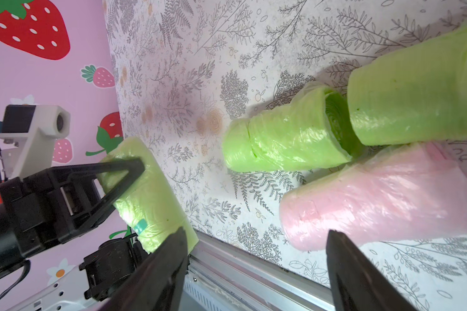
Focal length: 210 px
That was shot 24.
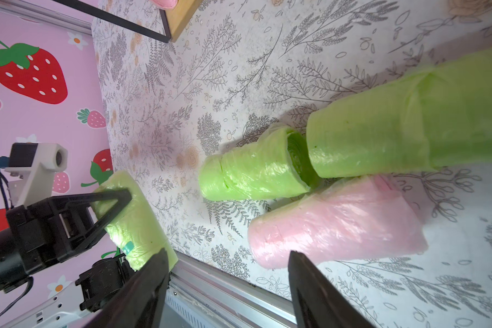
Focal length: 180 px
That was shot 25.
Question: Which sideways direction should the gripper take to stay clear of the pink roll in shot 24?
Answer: left

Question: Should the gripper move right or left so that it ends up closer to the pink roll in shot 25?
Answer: right

